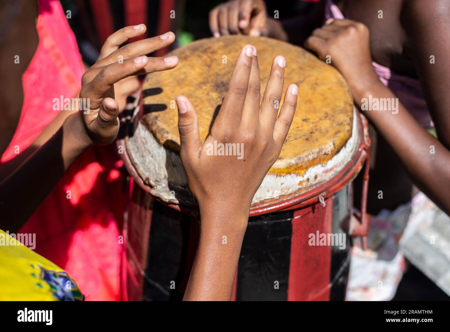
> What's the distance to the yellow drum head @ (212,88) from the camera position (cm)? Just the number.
79.1
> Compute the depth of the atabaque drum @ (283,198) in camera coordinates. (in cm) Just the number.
73.3
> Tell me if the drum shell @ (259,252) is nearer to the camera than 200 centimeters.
Yes
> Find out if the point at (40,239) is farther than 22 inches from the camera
Yes
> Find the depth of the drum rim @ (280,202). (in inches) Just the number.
28.6
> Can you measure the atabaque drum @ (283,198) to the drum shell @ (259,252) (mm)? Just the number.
77
